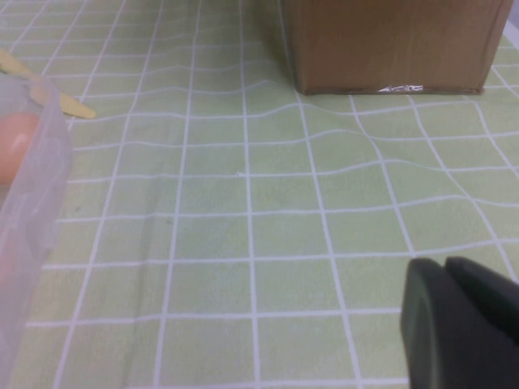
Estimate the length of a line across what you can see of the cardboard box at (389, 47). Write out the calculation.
Physical size: about 19.5 cm
Endpoints: (284, 47), (497, 47)
Size in the image = 497 - 284 = 213 px
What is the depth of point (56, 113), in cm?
35.3
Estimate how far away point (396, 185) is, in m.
0.339
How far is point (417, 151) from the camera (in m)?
0.367
